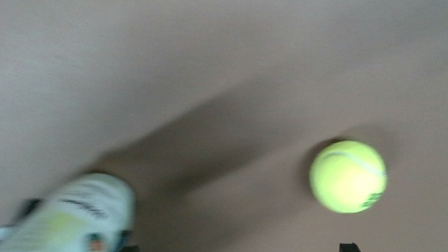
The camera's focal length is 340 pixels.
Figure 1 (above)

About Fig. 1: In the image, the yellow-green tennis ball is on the right.
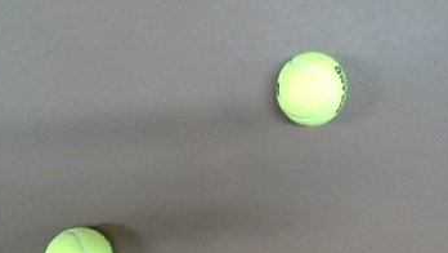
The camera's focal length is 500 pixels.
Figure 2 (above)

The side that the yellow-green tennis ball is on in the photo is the right.
